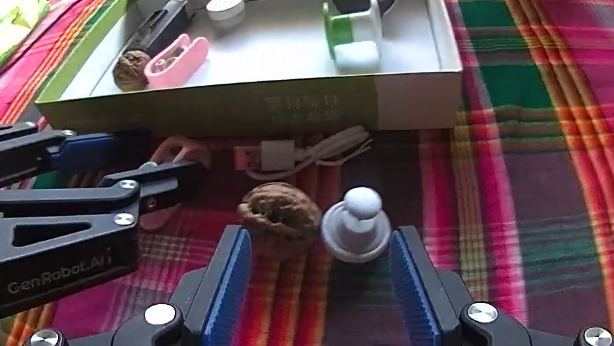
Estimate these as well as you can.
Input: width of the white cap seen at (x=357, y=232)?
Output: 1.0 in
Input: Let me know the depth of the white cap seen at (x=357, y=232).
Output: 5.5 in
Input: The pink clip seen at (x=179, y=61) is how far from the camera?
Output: 9.2 in
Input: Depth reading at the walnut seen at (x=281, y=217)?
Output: 5.6 in
